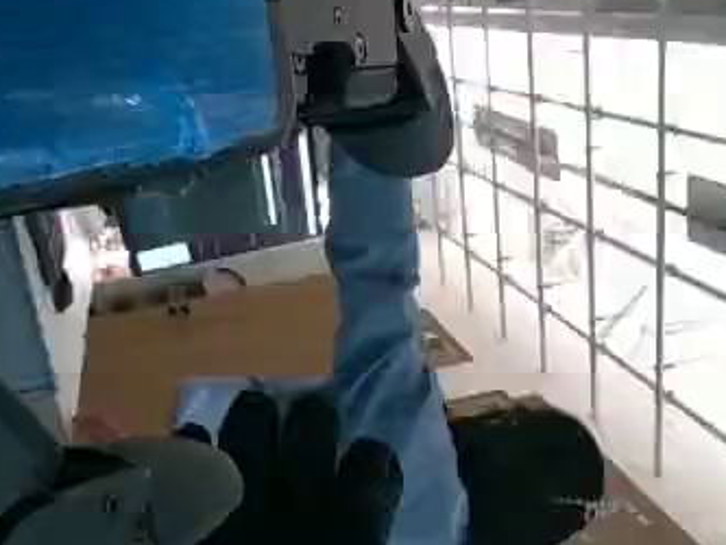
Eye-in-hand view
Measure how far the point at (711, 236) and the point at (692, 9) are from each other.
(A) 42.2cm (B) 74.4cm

B

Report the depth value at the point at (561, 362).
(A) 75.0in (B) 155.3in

B

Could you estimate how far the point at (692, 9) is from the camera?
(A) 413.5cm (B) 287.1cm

B

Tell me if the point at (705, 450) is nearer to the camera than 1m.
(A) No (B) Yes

A

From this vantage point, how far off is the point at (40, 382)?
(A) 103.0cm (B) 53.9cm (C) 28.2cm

A

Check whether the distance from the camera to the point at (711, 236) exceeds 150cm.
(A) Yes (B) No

A

